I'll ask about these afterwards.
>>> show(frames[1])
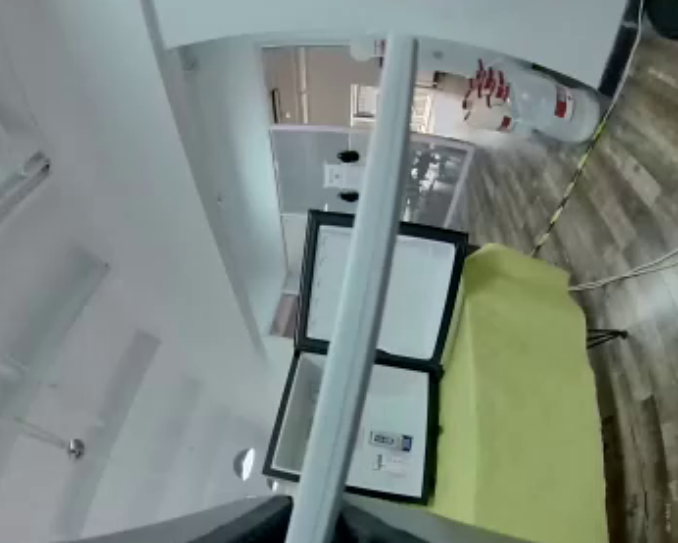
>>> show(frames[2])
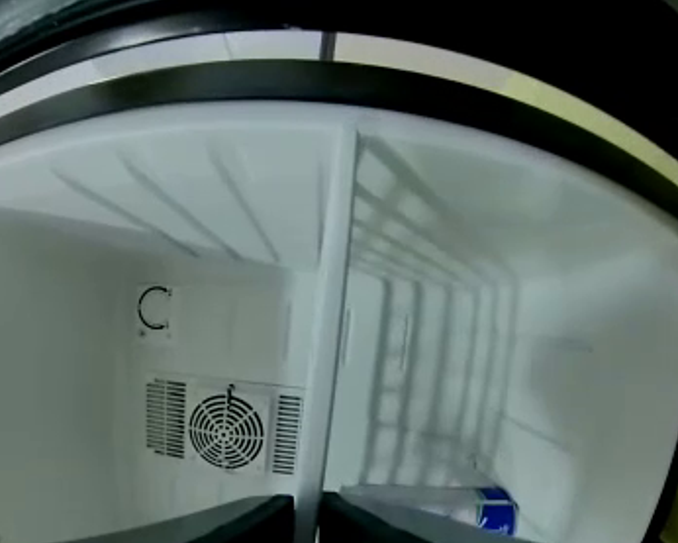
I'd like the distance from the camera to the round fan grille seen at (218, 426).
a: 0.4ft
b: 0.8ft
b
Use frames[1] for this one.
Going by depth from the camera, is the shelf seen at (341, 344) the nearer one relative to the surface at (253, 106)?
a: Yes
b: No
a
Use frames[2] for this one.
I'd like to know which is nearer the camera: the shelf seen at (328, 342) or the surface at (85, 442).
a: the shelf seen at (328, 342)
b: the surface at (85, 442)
a
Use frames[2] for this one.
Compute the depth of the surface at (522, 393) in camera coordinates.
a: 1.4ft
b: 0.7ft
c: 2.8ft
b
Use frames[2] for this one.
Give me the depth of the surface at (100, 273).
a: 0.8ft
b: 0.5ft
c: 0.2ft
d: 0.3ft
a
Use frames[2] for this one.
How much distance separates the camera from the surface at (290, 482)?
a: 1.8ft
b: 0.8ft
b
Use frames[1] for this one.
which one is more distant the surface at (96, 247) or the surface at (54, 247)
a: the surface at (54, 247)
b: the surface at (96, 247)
b
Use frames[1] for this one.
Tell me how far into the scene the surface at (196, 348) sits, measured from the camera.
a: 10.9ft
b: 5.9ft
a
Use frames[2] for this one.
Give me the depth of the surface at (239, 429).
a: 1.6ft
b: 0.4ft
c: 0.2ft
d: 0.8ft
d
